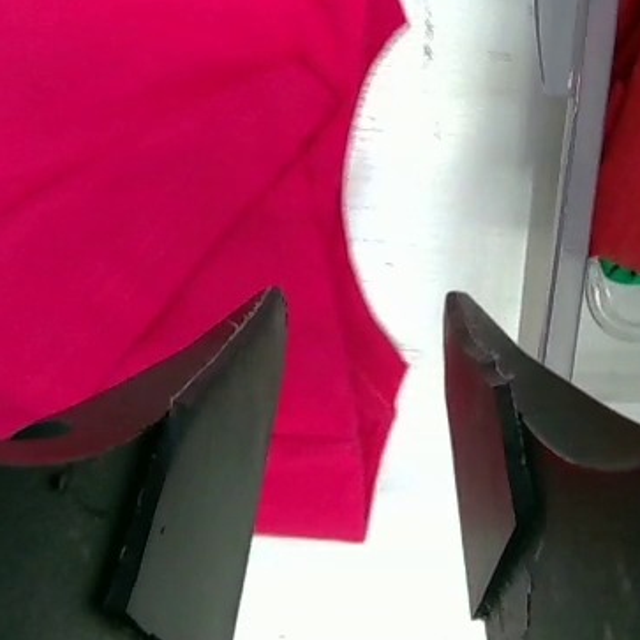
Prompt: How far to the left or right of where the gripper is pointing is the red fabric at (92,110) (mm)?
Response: Left by 107 millimetres.

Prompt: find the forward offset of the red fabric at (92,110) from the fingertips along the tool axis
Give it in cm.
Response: 12 centimetres.

